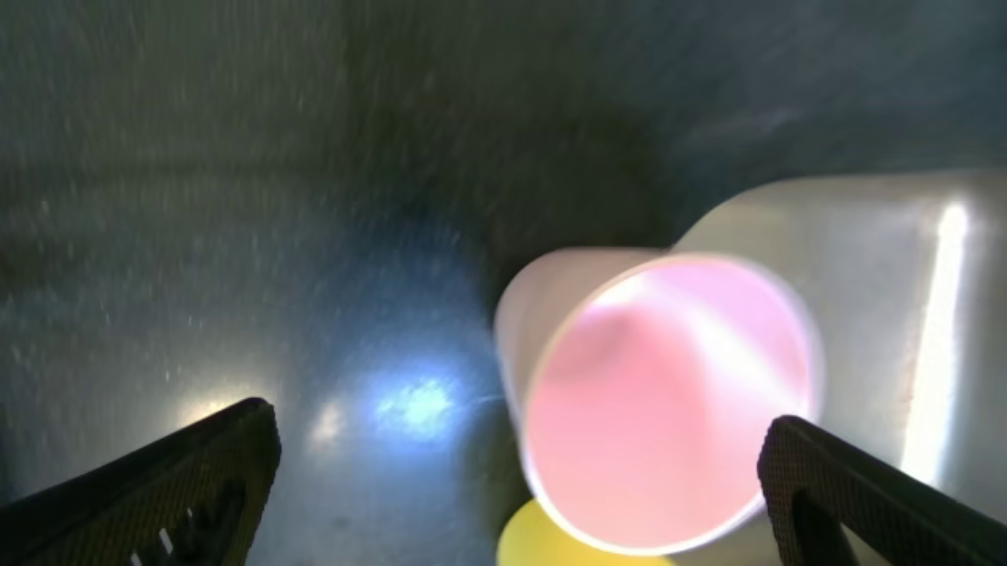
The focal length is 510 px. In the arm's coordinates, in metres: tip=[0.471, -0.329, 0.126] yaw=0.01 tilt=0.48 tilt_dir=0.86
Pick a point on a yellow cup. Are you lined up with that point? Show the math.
Yellow cup: at (543, 535)
Spot straight below the gripper: (425, 352)
Gap right in the image ≈ 0.047 m
Gap up in the image ≈ -0.078 m
Image right, in the arm's axes = (cos(yaw), sin(yaw)) = (cos(0.01), sin(0.01)) = (1.000, 0.010)
Image up, in the arm's axes = (-sin(yaw), cos(yaw)) = (-0.010, 1.000)
Move = gap right × image right + gap up × image up = 0.047 × (1.000, 0.010) + (-0.078) × (-0.010, 1.000) = (0.048, -0.078) m
Goal = tip + move = (0.471, -0.329) + (0.048, -0.078) = (0.519, -0.407) m
Length of the move = √(0.048² + (-0.078)²) = 0.092 m
Lined up (within 0.02 m)? 0.092 ≥ 0.02, so no
